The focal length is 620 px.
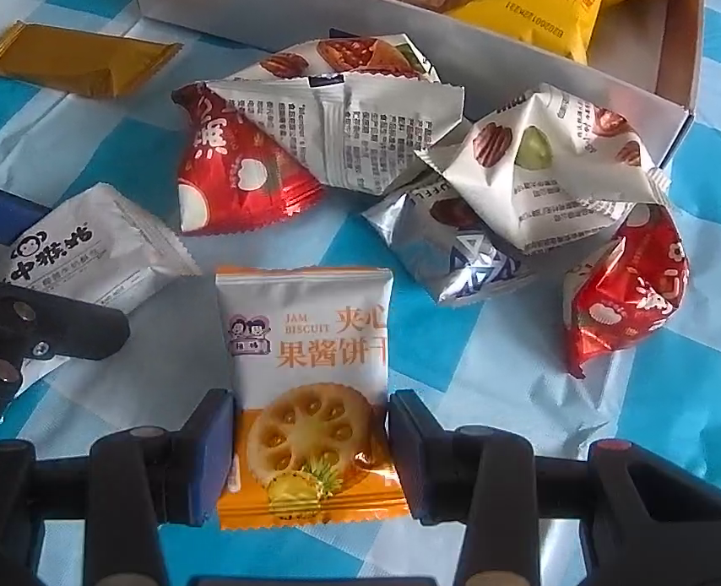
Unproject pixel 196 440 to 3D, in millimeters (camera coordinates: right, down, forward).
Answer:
(-28, 26, 104)

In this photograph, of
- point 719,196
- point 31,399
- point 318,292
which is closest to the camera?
point 318,292

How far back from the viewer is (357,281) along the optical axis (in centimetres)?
15.8

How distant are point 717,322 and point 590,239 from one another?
64mm

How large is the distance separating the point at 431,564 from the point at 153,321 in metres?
0.115

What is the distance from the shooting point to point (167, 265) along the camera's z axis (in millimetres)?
190

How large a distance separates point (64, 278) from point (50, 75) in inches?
5.11

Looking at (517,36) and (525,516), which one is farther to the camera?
(517,36)

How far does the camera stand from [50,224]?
19.5 centimetres

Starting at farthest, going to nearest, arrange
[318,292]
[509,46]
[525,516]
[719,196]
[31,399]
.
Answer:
1. [719,196]
2. [509,46]
3. [31,399]
4. [318,292]
5. [525,516]

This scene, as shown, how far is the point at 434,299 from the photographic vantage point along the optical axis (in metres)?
0.191

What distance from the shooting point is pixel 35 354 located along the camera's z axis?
14.6 cm

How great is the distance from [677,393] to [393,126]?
128mm

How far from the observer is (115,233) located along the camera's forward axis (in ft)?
0.629

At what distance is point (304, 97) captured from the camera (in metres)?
0.183

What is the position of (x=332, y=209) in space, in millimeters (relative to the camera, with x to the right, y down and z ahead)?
(-10, -29, 220)

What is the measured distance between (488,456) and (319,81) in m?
0.125

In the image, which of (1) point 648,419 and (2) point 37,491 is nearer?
(2) point 37,491

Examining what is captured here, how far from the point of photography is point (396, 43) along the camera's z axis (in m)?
0.187

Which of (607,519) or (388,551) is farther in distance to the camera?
(388,551)

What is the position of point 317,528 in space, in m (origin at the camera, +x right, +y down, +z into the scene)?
(-0.011, 0.067, 0.170)

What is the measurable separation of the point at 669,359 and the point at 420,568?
4.27 inches

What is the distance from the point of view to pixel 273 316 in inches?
6.04
